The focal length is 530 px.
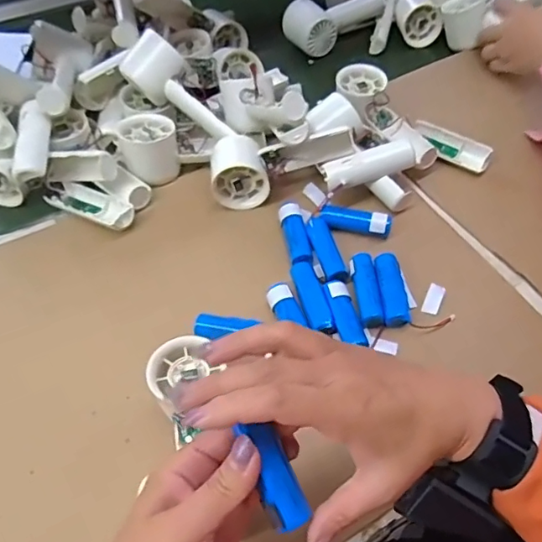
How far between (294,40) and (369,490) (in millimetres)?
650

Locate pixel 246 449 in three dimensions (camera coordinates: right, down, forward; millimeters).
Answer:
(-11, 92, 264)

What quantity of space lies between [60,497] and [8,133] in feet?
1.168

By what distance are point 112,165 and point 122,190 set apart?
0.088 feet

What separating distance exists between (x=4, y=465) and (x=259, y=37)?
2.101 ft

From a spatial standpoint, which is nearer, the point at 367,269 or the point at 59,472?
the point at 59,472

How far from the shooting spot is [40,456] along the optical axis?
1.409 feet

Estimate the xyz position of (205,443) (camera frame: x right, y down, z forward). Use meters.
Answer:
(-0.034, 0.097, 0.292)

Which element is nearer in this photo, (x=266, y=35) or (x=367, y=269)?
(x=367, y=269)

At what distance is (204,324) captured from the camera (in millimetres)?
463

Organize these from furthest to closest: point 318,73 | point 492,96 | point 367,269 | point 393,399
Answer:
point 318,73
point 492,96
point 367,269
point 393,399

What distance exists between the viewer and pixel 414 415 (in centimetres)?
27.5

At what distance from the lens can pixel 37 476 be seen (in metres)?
0.420

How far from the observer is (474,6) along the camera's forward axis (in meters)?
0.702

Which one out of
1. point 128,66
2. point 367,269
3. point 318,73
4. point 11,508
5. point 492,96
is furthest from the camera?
point 318,73

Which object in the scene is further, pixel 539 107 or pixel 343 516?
pixel 539 107

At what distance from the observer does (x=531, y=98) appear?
2.063 ft

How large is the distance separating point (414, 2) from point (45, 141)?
0.526m

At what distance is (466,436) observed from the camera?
0.917ft

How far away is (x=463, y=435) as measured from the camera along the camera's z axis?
279 mm

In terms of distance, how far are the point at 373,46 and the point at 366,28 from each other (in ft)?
0.252

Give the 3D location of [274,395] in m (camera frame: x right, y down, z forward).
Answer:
(0.004, 0.063, 0.257)

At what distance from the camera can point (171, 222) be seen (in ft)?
1.877
